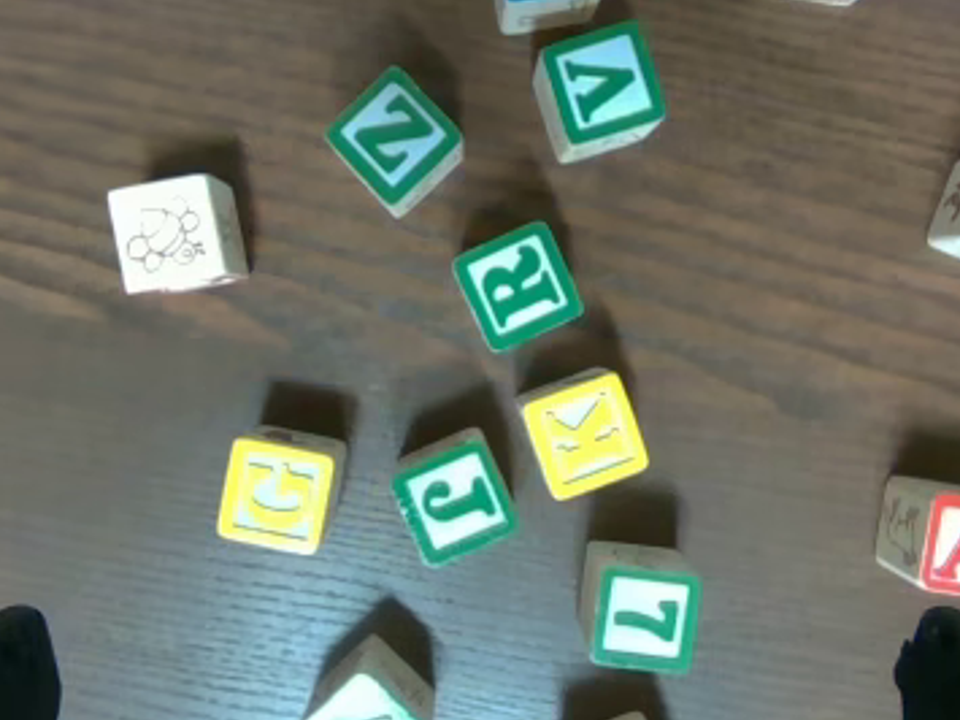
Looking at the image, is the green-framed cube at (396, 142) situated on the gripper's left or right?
Left
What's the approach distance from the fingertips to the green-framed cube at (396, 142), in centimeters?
~18.2 centimeters
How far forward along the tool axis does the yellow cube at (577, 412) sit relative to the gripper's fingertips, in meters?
~0.151 meters
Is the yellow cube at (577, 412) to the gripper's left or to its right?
Right
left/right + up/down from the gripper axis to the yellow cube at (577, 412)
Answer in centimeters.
3.1 centimeters right / 5.7 centimeters down
